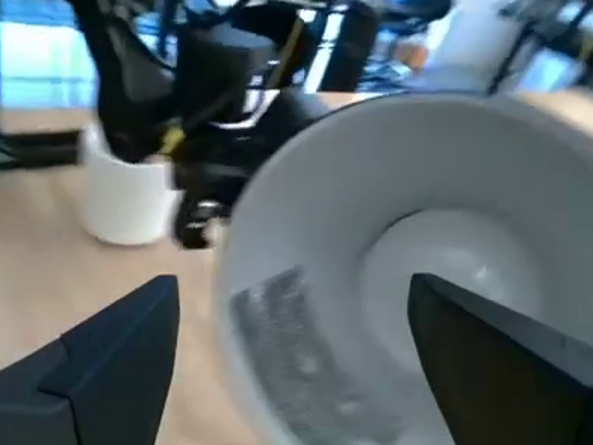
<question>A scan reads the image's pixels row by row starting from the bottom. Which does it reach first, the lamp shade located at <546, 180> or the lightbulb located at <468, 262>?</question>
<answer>The lightbulb.</answer>
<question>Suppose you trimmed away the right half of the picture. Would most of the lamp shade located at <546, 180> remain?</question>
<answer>No.</answer>
